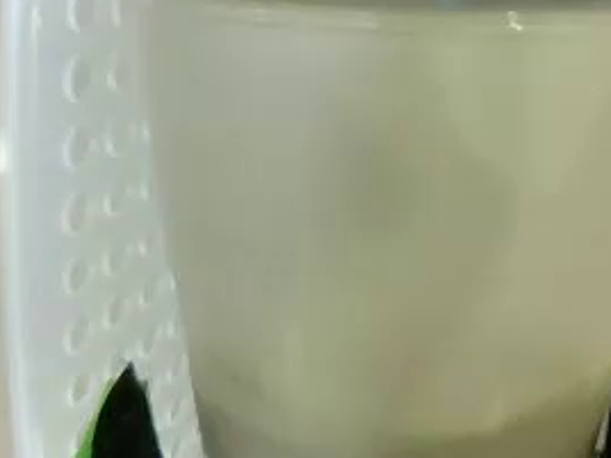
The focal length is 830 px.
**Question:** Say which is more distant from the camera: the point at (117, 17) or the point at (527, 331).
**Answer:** The point at (117, 17)

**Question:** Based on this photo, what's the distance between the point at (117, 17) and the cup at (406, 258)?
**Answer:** 8.3 centimeters

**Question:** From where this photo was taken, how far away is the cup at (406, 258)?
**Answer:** 9.3 centimeters

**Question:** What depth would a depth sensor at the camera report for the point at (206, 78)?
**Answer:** 9.4 centimeters

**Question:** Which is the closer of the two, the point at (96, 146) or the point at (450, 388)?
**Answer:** The point at (450, 388)

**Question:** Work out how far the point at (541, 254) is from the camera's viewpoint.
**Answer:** 9.8 centimeters

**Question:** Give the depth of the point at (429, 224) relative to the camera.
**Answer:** 9.1 centimeters

